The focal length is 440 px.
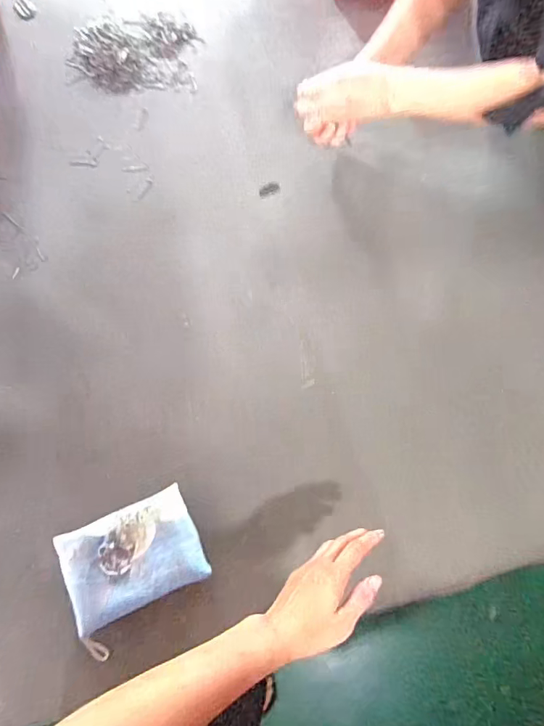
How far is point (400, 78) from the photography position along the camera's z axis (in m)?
0.58

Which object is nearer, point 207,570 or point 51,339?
point 207,570

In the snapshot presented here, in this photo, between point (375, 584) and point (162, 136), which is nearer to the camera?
point (375, 584)

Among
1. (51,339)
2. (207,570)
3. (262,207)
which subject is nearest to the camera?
(207,570)

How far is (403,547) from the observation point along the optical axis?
579 mm

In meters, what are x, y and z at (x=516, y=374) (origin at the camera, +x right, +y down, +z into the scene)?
(0.357, 0.017, 0.644)

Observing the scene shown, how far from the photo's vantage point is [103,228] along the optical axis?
2.274 feet

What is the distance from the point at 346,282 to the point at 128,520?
452mm

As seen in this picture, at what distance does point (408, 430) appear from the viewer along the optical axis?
0.62 metres

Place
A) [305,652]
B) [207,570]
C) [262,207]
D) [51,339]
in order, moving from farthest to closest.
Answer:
1. [262,207]
2. [51,339]
3. [207,570]
4. [305,652]

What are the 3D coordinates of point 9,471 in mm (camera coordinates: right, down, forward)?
(-359, 148, 603)

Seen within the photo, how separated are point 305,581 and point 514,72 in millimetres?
605

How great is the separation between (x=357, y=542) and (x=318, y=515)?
0.14 m

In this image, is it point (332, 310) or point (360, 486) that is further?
point (332, 310)

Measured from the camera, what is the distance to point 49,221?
0.69 meters

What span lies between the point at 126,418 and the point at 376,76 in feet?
1.89

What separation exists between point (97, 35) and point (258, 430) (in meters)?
0.75

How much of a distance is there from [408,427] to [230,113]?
23.22 inches

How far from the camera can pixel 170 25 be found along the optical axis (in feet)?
2.60

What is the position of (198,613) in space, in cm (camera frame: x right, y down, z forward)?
(-9.5, 32.4, 57.1)

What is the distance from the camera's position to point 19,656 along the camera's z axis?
1.777 ft

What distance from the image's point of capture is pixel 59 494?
0.60 m

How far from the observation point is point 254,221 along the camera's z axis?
2.319 ft
